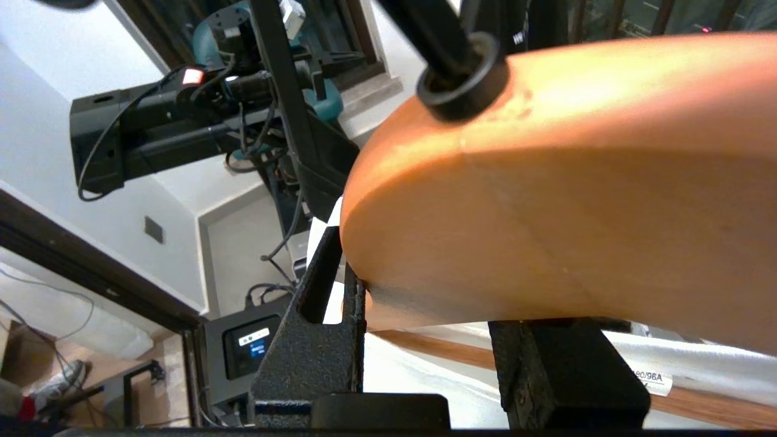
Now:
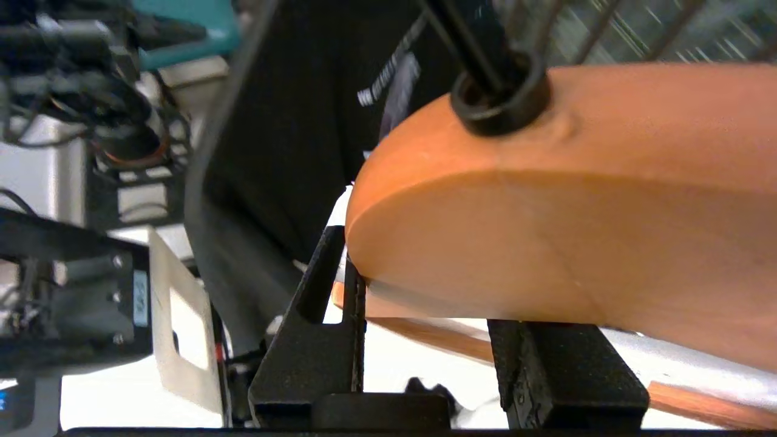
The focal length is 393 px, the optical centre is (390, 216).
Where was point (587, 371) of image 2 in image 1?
on the gripper
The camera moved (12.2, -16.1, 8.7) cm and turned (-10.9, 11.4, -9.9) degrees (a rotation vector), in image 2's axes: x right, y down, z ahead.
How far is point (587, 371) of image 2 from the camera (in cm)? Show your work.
Same point in image 1: it moves with the camera, so can't triangulate
Depth by eye ≈ 7.5 cm
